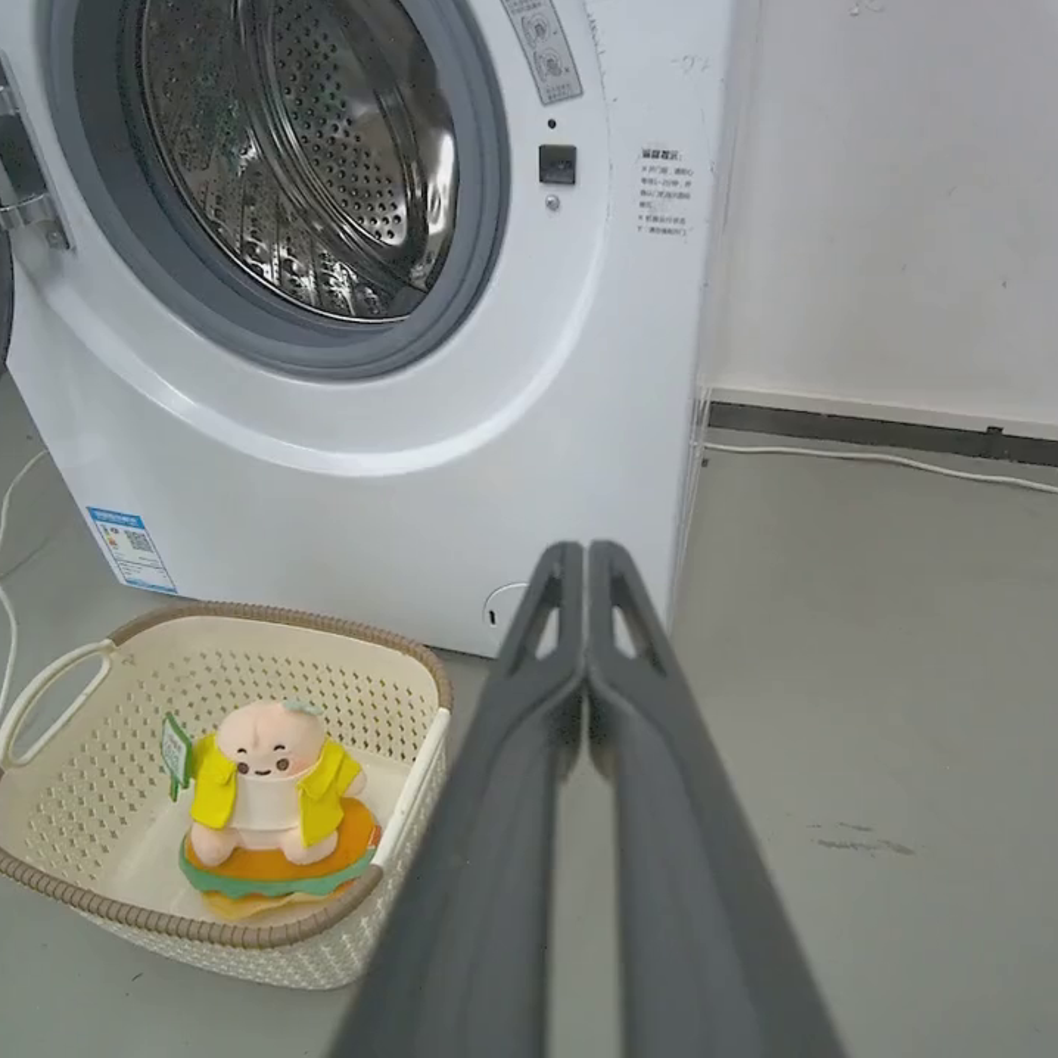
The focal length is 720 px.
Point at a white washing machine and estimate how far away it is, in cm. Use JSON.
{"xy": [352, 205], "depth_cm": 85.1}
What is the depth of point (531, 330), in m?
0.498
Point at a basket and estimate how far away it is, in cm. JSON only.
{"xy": [77, 820], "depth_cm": 53.6}
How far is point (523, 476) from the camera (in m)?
0.554
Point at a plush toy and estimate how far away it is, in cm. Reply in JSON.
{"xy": [273, 775], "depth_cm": 49.6}
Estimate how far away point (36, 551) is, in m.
0.893
